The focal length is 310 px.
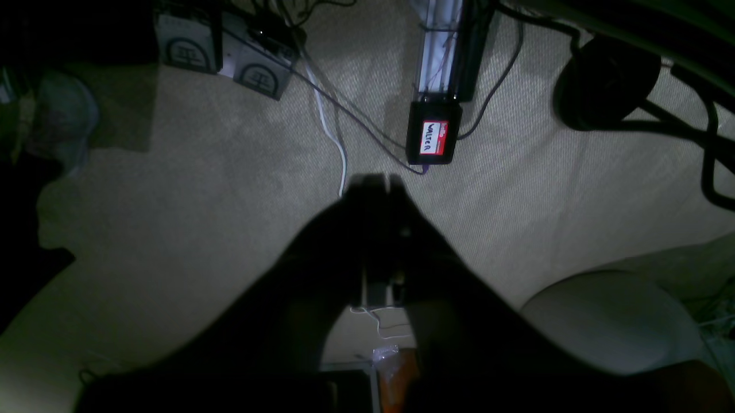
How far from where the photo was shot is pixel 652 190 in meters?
0.42

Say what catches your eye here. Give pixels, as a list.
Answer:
- red-labelled black box [435,135]

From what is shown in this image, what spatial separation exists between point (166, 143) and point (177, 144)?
1.1cm

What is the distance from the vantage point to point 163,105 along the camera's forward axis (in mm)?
306

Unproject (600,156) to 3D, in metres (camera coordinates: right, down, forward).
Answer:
(0.278, -0.065, 0.380)

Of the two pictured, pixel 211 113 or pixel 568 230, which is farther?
pixel 568 230

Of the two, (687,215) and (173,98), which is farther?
(687,215)

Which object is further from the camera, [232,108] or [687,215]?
[687,215]

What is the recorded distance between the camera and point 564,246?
18.59 inches

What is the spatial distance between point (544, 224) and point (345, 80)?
1.106 ft

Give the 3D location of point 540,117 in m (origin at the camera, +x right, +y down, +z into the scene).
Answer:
(0.184, -0.103, 0.344)

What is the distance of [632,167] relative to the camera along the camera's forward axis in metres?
0.39

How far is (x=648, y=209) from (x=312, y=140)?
0.47m

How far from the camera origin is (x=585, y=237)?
46.2 cm

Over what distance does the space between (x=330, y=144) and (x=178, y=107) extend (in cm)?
15.4

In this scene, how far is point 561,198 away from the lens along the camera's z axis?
16.36 inches

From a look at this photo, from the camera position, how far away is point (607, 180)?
0.40m

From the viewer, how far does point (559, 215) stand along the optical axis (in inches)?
17.09
